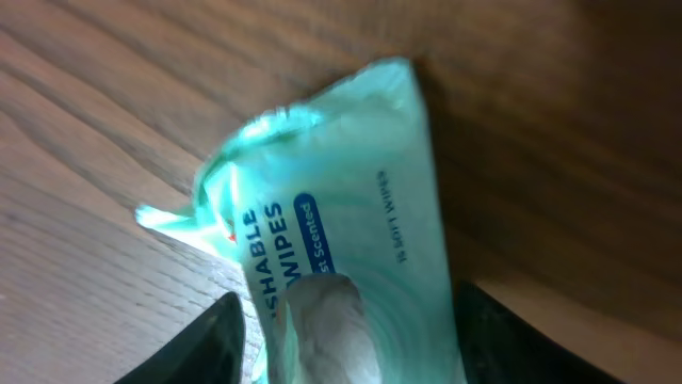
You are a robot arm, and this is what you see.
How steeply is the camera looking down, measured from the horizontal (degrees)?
75°

